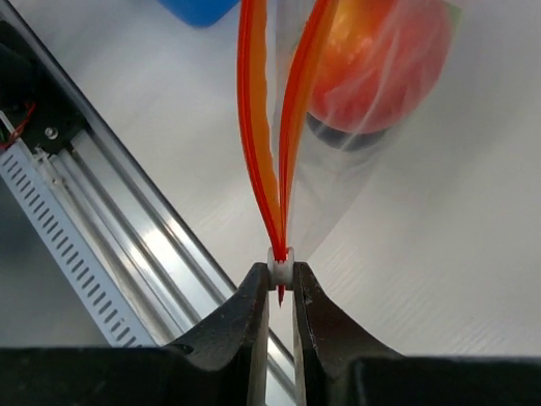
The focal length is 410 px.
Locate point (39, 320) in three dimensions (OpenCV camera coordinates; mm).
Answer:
(-240, 123, 428)

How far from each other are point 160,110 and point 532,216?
36.0 cm

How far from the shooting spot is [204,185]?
0.398m

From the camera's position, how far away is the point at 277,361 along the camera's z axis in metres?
0.345

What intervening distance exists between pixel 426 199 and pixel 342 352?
288 millimetres

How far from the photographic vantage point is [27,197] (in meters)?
0.461

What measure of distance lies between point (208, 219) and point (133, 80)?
0.604ft

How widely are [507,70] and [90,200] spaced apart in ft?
1.366

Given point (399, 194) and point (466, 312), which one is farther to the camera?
point (399, 194)

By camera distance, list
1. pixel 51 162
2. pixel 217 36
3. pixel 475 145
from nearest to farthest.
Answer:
1. pixel 475 145
2. pixel 217 36
3. pixel 51 162

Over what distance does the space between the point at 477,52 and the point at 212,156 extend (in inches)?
10.11

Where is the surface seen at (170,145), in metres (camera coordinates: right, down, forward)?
(-0.101, -0.058, 0.419)

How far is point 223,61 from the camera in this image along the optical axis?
0.420m

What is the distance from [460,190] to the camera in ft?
1.071

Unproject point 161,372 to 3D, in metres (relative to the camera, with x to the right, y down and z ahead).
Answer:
(-0.010, 0.016, 0.039)

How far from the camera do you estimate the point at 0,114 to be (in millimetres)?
500

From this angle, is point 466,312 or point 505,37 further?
point 505,37

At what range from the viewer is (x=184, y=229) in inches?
15.60

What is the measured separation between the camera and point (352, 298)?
13.24 inches

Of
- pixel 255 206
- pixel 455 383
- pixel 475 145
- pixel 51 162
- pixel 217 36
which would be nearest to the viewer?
pixel 455 383

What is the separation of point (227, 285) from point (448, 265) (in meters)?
0.192

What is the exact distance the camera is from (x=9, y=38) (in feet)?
1.653

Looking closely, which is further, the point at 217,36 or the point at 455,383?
the point at 217,36
